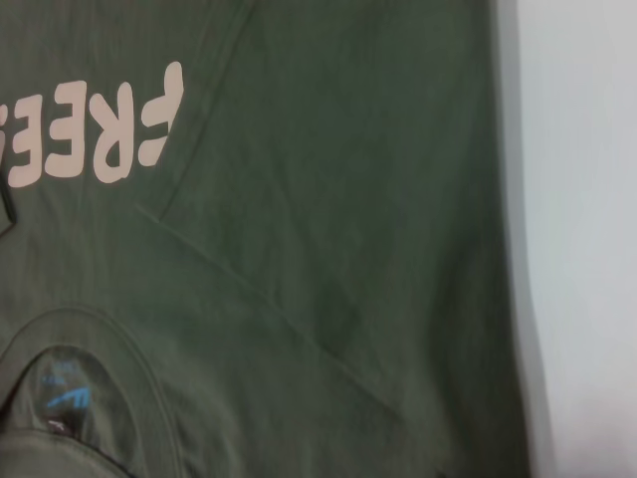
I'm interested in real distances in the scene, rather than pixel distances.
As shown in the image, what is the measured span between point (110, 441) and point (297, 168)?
0.173m

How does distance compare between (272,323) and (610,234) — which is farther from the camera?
(272,323)

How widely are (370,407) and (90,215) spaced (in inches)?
7.45

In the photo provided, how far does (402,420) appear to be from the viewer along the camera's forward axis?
21.7 centimetres

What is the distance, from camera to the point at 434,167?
8.41 inches

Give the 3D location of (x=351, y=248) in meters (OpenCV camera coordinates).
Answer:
(0.010, 0.003, 0.231)

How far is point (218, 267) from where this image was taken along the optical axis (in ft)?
0.887

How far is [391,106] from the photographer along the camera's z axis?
22.4 centimetres

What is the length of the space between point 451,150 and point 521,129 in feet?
0.078

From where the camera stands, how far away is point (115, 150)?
31.5 cm

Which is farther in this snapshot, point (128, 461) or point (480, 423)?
point (128, 461)

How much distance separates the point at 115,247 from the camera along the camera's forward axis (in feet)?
1.019

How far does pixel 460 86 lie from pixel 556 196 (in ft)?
0.168

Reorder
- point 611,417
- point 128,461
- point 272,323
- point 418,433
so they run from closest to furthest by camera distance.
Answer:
point 611,417 < point 418,433 < point 272,323 < point 128,461

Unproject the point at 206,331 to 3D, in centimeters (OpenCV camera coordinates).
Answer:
(-5.3, 4.1, 27.3)

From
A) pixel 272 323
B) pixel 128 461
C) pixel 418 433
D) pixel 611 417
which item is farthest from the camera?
pixel 128 461

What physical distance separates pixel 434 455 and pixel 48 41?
31.1 centimetres

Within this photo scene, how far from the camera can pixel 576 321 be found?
0.186 metres

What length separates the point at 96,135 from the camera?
32.5cm

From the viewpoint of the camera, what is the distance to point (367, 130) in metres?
0.229

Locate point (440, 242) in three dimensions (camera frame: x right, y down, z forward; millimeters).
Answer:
(41, 1, 211)

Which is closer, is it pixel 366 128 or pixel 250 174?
pixel 366 128

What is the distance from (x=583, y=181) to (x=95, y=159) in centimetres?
24.5
